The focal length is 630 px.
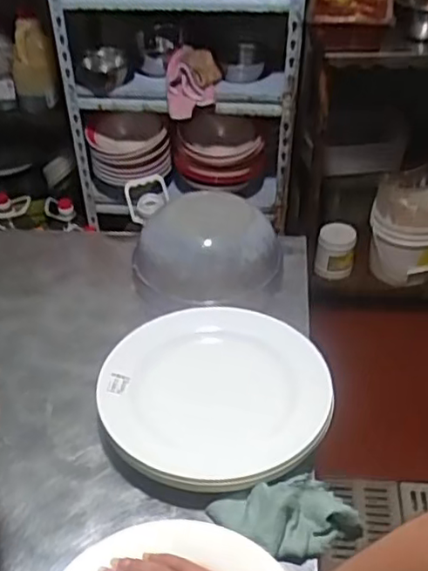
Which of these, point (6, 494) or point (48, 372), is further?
point (48, 372)

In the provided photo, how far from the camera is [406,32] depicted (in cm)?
174.2

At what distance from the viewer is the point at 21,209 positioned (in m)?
2.206

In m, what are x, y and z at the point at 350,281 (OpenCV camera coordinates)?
(0.443, 0.005, 2.125)

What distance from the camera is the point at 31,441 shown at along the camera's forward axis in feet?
2.446

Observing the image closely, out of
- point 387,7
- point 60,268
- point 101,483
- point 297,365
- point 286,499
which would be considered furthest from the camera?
point 387,7

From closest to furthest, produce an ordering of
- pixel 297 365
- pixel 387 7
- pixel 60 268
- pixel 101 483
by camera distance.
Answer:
pixel 101 483 → pixel 297 365 → pixel 60 268 → pixel 387 7

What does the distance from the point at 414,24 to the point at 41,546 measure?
5.136 ft

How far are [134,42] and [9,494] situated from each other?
148.8cm

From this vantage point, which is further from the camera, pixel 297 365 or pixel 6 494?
pixel 297 365

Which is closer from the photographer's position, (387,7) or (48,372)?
(48,372)

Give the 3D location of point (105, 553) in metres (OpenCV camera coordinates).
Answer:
(-0.108, 0.264, 0.577)

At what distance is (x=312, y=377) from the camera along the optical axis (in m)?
0.772

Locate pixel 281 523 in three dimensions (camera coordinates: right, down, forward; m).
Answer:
(0.070, 0.244, 0.613)

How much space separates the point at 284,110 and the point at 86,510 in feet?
4.503

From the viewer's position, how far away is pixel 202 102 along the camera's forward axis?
1.792m

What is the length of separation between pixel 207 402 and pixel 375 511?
1056mm

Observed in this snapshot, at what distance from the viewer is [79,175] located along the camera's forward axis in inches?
78.24

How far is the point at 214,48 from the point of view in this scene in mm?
1794

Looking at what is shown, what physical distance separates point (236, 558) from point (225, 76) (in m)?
1.470

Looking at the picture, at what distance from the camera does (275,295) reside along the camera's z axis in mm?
940

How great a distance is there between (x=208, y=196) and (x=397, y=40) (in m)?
1.002

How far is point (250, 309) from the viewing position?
88.2 cm
